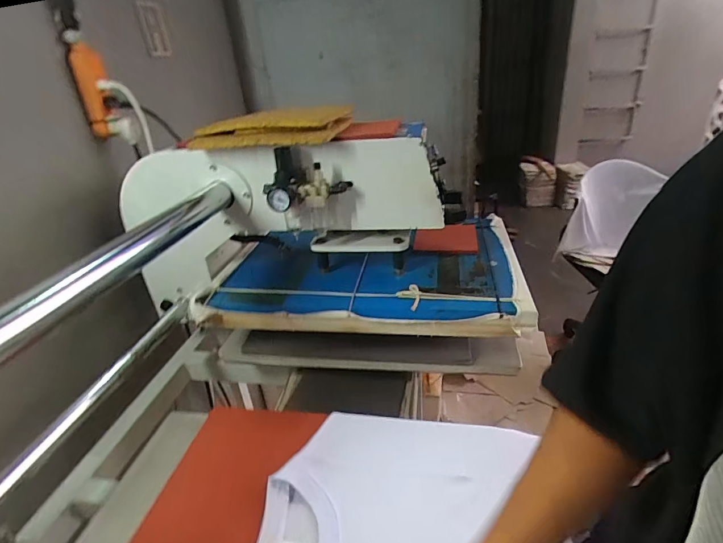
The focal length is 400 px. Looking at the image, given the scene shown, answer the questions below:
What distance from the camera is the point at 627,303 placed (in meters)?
0.29

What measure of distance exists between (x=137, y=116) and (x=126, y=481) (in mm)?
717

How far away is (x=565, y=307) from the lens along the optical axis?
2.11 meters

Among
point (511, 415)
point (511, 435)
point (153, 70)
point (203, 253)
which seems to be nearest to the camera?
point (511, 435)

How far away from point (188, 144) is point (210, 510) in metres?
0.57

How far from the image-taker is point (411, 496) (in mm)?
507

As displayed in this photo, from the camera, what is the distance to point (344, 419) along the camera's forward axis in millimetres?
604

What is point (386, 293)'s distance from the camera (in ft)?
2.31

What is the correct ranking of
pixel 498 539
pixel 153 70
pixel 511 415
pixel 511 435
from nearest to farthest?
pixel 498 539
pixel 511 435
pixel 153 70
pixel 511 415

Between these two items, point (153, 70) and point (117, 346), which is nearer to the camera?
point (117, 346)

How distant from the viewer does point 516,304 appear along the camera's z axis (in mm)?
641

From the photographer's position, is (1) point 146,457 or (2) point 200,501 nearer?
(2) point 200,501

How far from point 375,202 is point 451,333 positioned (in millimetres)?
261

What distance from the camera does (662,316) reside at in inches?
11.06

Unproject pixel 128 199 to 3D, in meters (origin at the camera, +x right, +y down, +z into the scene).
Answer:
(-0.468, -0.144, 0.794)

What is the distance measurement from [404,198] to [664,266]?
0.46 metres

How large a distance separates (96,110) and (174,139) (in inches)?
6.19

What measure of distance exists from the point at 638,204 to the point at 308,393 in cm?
164.9

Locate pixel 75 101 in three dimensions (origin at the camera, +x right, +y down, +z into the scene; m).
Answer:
(-0.583, -0.347, 0.807)

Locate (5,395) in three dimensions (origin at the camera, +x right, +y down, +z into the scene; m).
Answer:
(-0.756, 0.263, 0.842)

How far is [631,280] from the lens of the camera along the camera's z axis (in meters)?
0.28

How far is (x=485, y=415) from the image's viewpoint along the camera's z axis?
165.4cm
